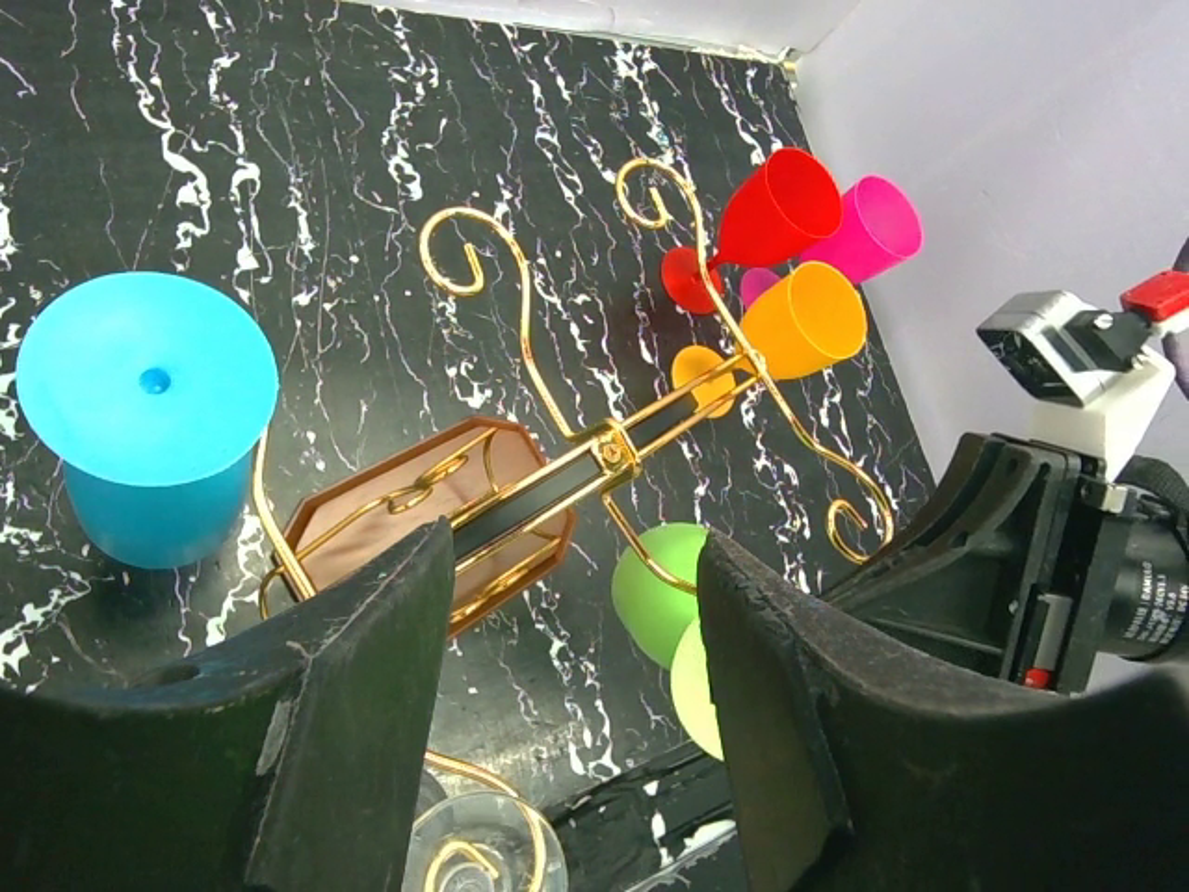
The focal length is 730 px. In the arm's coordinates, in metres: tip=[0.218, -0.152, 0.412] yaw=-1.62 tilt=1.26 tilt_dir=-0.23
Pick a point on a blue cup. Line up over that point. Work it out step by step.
Blue cup: pixel (145, 372)
Spot straight below the gripper: (292, 653)
Error right in the picture ≈ -0.093 m
Error up in the picture ≈ 0.071 m
Picture right, in the arm's axes = (cos(yaw), sin(yaw)) = (cos(-1.62), sin(-1.62)) = (-0.049, -0.999)
Picture up, in the arm's axes = (-sin(yaw), cos(yaw)) = (0.999, -0.049)
Move = error right * picture right + error up * picture up = -0.093 * (-0.049, -0.999) + 0.071 * (0.999, -0.049) = (0.075, 0.089) m
Goal = tip + move = (0.218, -0.152) + (0.075, 0.089) = (0.293, -0.063) m
Distance to move = sqrt(0.075^2 + 0.089^2) = 0.116 m
Lined up to begin with (within 0.02 m)? 0.116 >= 0.02, so no
